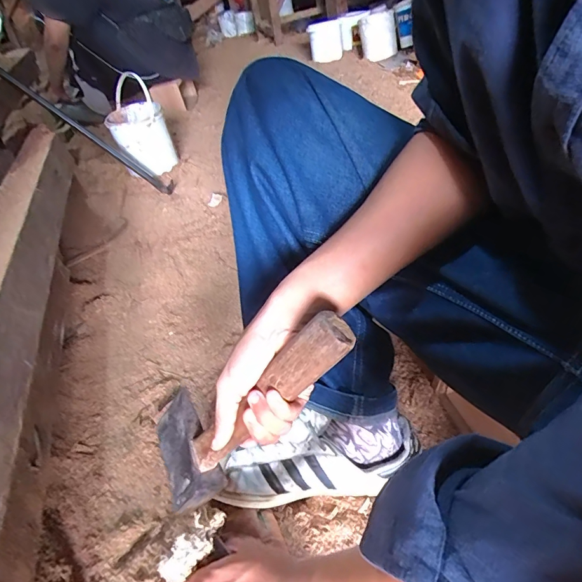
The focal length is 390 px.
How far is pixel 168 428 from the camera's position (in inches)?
16.59

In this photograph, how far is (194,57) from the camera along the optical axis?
1.528 m

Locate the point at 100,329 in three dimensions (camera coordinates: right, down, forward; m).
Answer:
(-0.369, 0.075, 0.758)

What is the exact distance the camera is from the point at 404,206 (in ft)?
1.057

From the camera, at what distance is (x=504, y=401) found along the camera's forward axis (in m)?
0.321

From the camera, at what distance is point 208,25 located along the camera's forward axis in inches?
88.32

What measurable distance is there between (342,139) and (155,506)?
0.513 metres

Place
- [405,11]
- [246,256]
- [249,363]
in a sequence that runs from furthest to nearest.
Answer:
[405,11] → [246,256] → [249,363]

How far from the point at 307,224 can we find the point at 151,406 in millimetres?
432

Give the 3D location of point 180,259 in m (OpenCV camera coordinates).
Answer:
(-0.255, -0.072, 0.898)

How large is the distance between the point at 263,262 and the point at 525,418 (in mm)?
294

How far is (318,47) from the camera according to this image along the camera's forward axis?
1.725m

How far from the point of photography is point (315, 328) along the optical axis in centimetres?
28.4

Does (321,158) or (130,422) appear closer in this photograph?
(321,158)

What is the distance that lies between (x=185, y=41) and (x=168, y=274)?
1043 millimetres

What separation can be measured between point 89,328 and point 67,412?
184 millimetres

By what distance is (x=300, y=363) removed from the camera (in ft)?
0.967

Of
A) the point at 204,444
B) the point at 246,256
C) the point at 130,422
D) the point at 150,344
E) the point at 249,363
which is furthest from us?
the point at 150,344

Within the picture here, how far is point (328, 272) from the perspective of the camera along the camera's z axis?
0.328 meters

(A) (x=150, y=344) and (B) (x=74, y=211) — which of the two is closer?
(A) (x=150, y=344)

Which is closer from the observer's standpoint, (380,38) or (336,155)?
(336,155)

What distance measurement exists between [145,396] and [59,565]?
9.48 inches

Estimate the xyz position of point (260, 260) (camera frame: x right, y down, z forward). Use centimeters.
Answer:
(-3.5, -3.5, 45.9)
